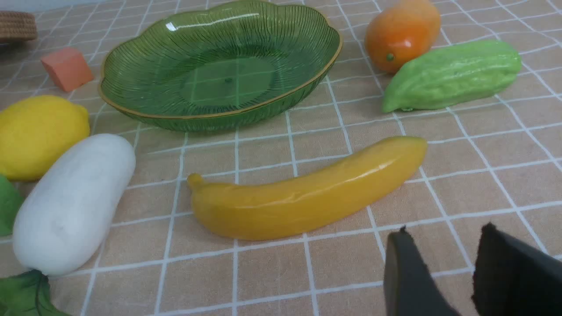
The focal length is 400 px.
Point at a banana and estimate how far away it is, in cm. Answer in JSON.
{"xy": [303, 193], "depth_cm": 25.6}
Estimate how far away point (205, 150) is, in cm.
35.5
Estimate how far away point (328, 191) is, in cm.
25.7
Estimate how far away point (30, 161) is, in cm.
32.1
